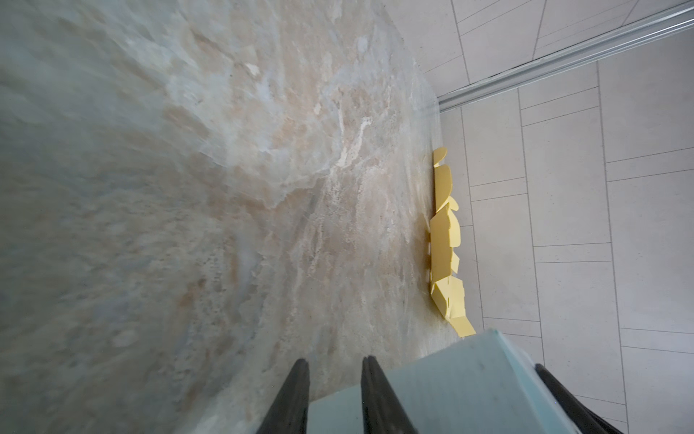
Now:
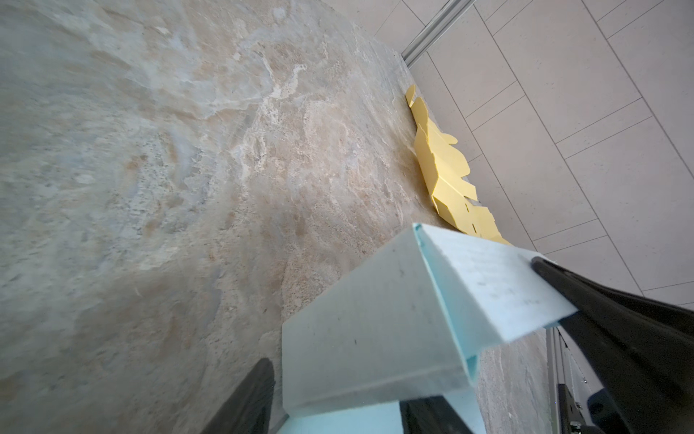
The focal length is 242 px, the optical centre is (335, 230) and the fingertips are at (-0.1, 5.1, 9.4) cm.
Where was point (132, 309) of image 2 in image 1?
out of view
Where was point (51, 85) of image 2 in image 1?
[103, 174]
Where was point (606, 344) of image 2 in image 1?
out of view
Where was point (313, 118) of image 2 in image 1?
[365, 190]
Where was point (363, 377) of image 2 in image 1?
out of view
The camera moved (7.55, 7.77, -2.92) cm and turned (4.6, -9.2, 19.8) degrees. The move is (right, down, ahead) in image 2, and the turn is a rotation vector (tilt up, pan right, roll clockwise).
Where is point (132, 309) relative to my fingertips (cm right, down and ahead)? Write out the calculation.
Match in image 1: out of view, so can't triangulate
Estimated depth ≈ 10.3 cm
Right of the camera ≈ -8.6 cm
Down from the camera ≈ 3.1 cm
Offset = (right, down, depth) − fingertips = (-8.6, 3.1, 10.3) − (-0.1, 5.1, 9.4) = (-8.5, -2.0, 0.9) cm
Between the fingers? no
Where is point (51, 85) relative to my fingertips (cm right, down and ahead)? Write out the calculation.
Match in image 1: (103, 174)
Lens distortion: small
Corrected for the turn = (103, 174) rotated by (-4.6, 9.2, -19.8) degrees = (167, 264)
Shift in y = 264 − 85 = 179 px
Pixels from centre = 264 − 230 = 34 px
Depth = (focal length × move down − pixels from centre × move ahead) / shift = (242 × 7.77 − 34 × (-2.92)) / 179 = (1880.34 − (-99.28)) / 179 = 1979.62 / 179 = 11.1 cm
Right of the camera ≈ -13.0 cm
Down from the camera ≈ -6.3 cm
Offset = (right, down, depth) − fingertips = (-13.0, -6.3, 11.1) − (-0.1, 5.1, 9.4) = (-12.9, -11.4, 1.7) cm
Between the fingers? no
